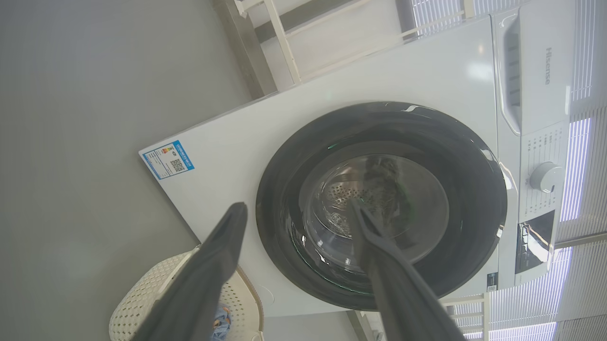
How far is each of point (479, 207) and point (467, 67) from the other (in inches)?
9.55

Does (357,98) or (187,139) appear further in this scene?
(187,139)

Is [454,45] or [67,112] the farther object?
[67,112]

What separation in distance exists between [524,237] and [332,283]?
1.411ft

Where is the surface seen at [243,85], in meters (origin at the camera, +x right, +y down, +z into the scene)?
(-0.285, -0.461, 1.094)

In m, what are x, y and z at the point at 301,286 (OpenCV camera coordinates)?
(-0.005, 0.247, 0.560)

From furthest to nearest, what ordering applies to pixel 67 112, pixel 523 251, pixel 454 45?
1. pixel 523 251
2. pixel 67 112
3. pixel 454 45

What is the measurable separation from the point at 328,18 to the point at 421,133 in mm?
967

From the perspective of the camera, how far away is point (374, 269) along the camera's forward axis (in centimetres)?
7.8

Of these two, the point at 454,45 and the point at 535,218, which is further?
the point at 535,218

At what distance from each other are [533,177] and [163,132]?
82.3cm

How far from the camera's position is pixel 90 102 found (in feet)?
1.47

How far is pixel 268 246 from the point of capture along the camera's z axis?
1.691ft

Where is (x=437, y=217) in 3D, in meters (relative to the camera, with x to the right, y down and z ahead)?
(0.276, 0.069, 0.477)

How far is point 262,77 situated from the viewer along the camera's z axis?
109.1 centimetres

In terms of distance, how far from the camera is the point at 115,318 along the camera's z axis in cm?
37.9

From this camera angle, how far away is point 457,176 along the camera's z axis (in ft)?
1.33

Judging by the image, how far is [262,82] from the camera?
3.523 ft

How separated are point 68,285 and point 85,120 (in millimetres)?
296

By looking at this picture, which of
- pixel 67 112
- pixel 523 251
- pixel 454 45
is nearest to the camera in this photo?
pixel 454 45

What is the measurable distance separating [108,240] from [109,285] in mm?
80

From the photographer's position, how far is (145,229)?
1.627 feet

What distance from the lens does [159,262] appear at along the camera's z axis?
1.595ft
